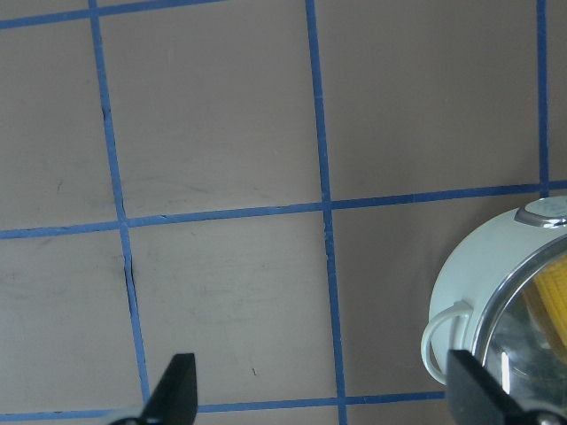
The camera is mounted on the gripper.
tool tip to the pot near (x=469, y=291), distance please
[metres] around 0.259 metres
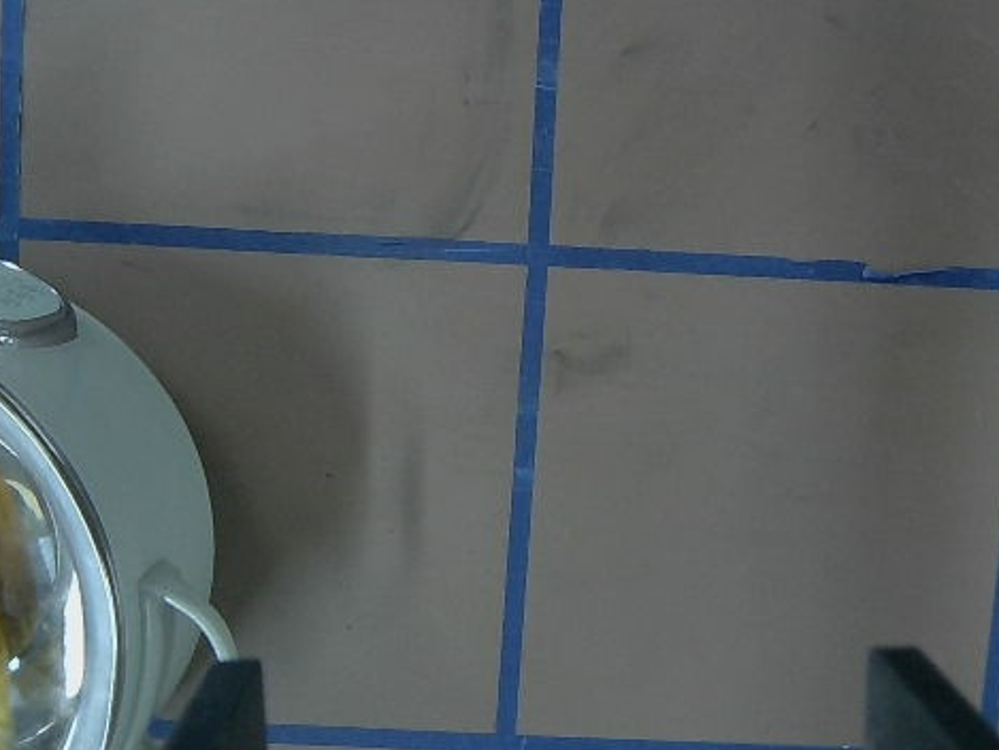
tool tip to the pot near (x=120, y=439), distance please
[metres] around 0.264 metres
